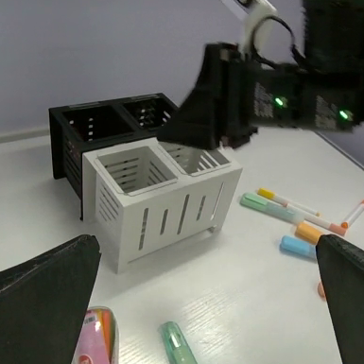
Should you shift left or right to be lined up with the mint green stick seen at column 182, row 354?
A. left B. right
A. left
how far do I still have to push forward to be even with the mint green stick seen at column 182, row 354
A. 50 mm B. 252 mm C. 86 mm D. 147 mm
A. 50 mm
